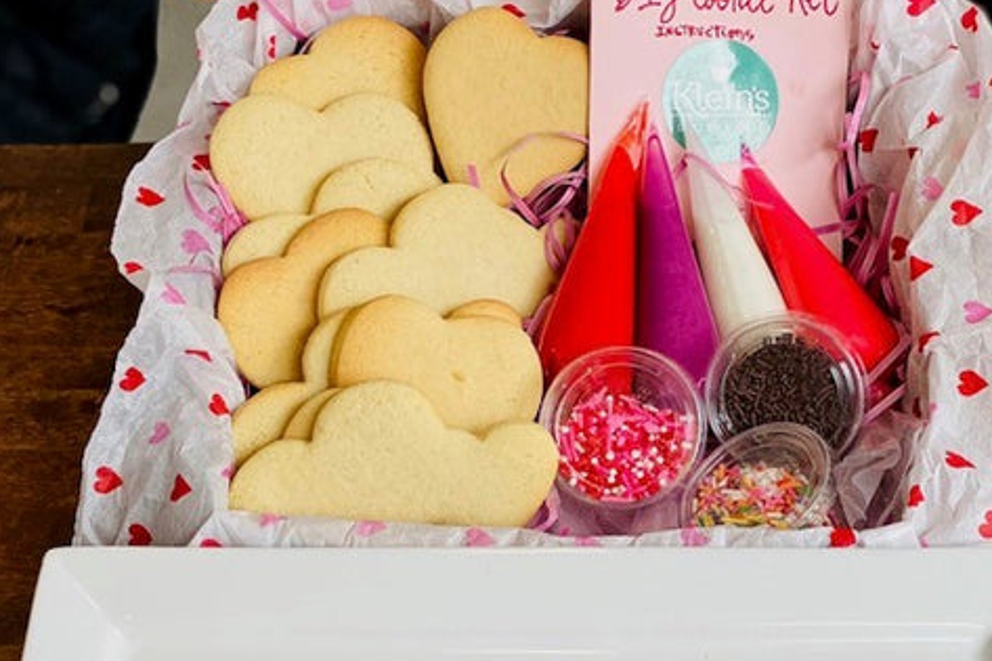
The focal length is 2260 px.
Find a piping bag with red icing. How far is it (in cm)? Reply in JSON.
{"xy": [598, 263], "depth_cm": 91.5}
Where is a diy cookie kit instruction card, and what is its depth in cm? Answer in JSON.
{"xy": [728, 64], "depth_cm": 95.9}
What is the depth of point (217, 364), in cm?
87.7
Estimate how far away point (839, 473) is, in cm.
88.1
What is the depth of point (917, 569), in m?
0.773
